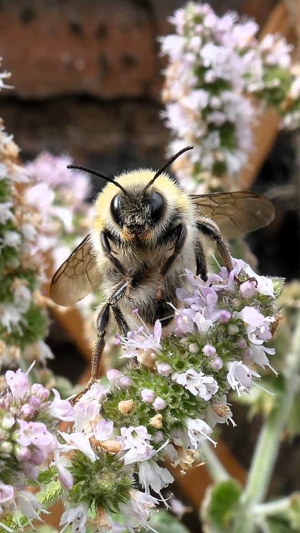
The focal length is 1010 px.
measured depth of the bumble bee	7.8 cm.
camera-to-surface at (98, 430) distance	6.9 cm.
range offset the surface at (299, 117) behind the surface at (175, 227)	3.6 cm.
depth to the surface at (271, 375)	11.3 cm.
